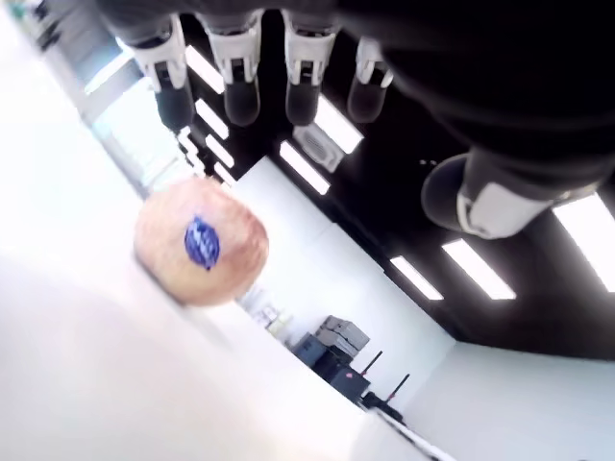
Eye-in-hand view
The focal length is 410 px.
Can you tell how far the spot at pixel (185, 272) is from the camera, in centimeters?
23.0 cm
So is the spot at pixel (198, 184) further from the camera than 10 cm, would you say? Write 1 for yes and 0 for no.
1
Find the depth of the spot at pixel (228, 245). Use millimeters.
233 mm
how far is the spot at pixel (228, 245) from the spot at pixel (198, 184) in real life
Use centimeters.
4.5 cm
